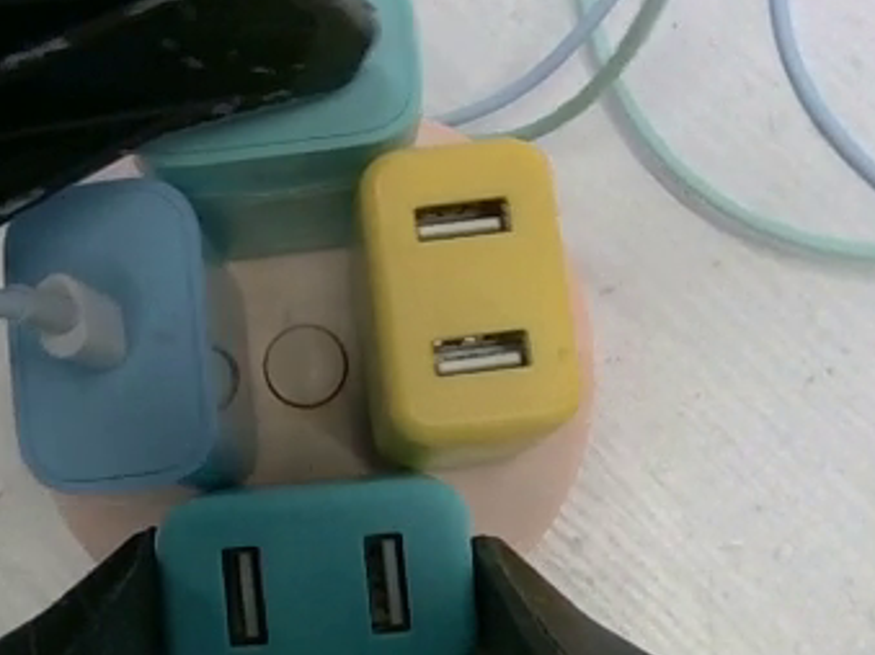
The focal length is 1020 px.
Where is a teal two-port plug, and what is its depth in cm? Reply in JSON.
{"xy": [318, 584], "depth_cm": 12.9}
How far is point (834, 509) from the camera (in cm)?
19.9
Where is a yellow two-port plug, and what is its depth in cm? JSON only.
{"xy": [473, 370], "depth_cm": 14.0}
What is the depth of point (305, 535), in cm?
13.0
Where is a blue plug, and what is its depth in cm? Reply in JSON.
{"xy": [150, 421], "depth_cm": 13.6}
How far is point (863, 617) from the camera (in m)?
0.197
